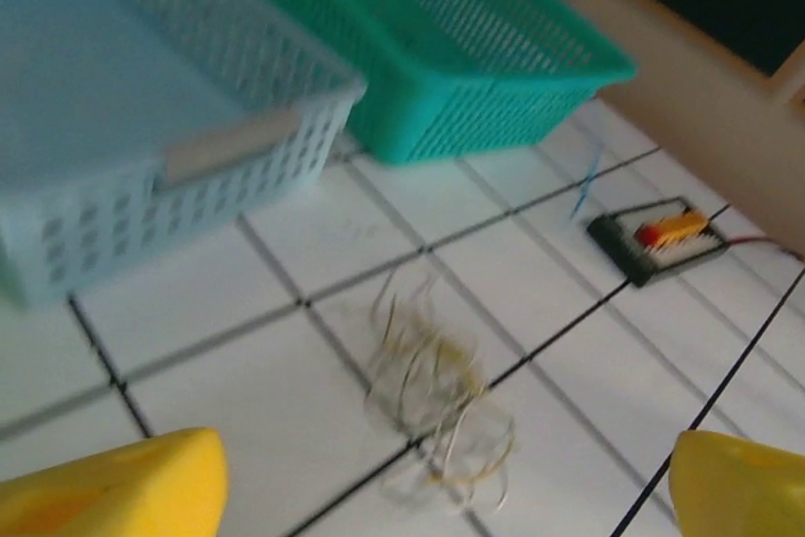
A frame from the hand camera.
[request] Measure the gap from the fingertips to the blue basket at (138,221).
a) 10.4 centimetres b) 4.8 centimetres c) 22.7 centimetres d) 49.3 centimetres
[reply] c
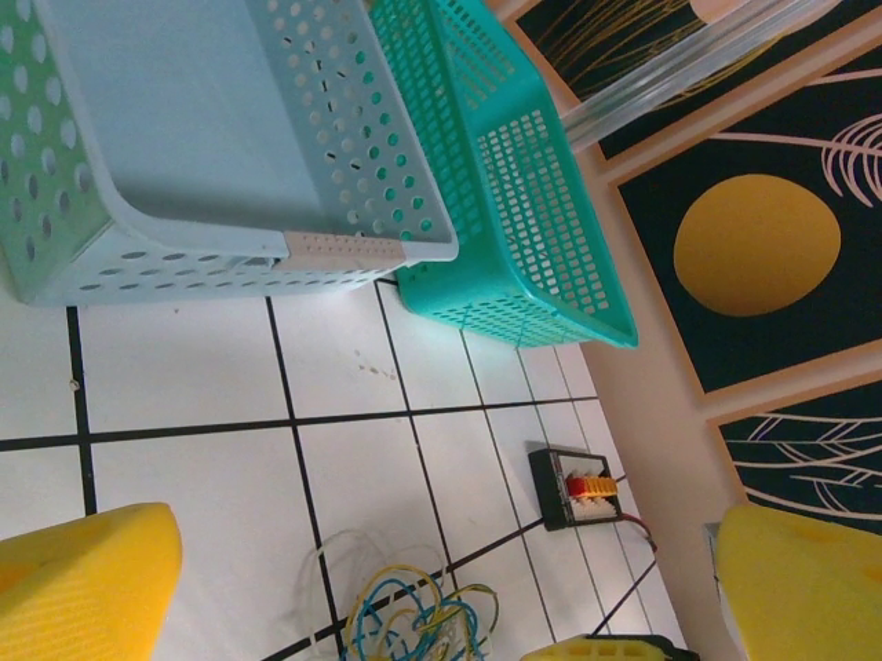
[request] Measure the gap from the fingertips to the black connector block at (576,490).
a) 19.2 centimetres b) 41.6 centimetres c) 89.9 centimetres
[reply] b
